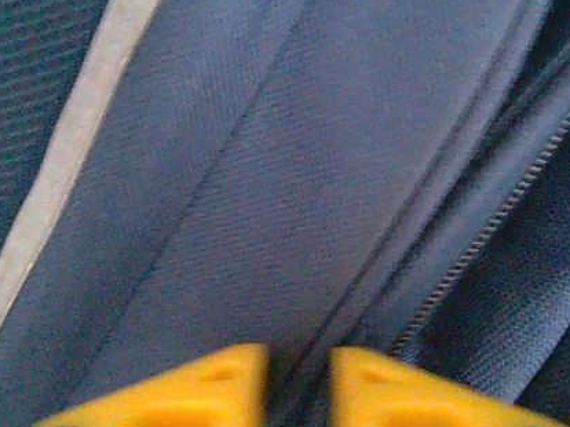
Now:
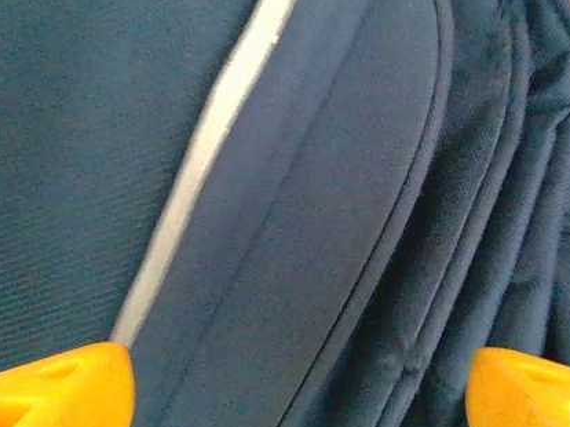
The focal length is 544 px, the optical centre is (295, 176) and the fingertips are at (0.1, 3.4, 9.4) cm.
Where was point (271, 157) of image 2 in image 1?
[262, 13]
